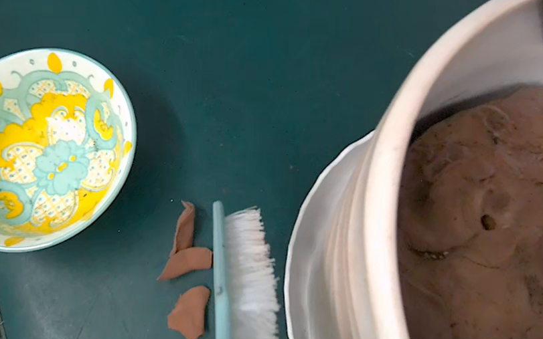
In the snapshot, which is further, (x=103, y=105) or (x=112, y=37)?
(x=112, y=37)

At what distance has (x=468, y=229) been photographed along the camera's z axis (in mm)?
185

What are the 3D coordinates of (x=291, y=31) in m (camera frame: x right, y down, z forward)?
(0.014, -0.105, 0.369)

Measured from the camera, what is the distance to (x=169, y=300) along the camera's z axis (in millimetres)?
290

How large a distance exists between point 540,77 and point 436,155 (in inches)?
2.14

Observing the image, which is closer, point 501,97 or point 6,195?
point 501,97

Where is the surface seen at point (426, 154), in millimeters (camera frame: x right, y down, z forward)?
(61, -6, 194)

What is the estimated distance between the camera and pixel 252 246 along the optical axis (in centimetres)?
11.9

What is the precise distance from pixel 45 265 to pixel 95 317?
0.160 feet

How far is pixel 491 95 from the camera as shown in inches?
7.99

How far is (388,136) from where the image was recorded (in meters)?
0.14

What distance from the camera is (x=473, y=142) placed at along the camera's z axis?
0.20 meters

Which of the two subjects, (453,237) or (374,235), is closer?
(374,235)

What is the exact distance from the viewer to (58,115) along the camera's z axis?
12.24 inches

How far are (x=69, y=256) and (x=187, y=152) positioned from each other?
4.20 inches

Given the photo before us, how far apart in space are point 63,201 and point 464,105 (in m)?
0.25

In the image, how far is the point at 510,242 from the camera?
189 mm

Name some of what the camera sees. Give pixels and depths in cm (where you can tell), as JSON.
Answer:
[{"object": "dried mud", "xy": [186, 311], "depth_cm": 28.8}, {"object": "brush", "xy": [253, 287]}]
